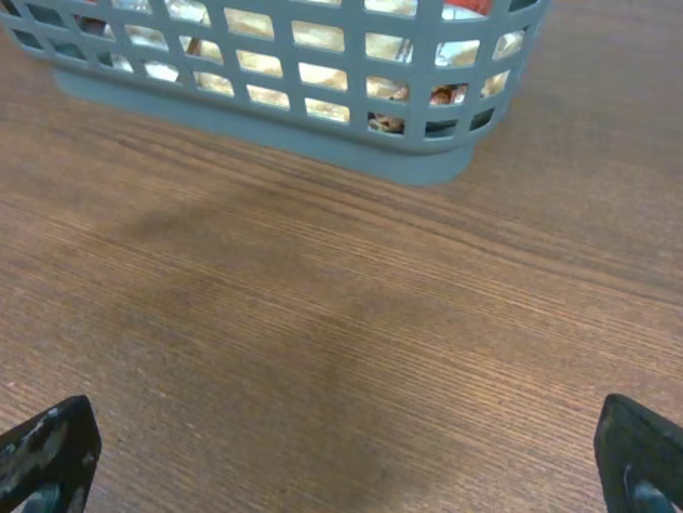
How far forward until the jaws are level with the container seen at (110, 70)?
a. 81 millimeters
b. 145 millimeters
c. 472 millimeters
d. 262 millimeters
d
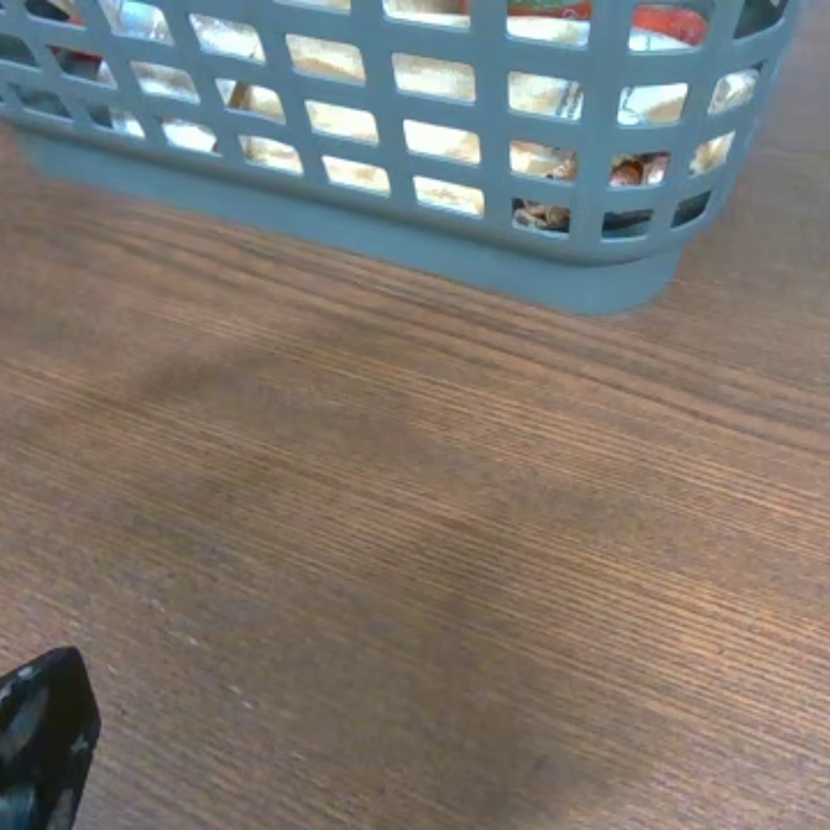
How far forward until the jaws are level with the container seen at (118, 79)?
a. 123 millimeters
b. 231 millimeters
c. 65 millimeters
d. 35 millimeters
b
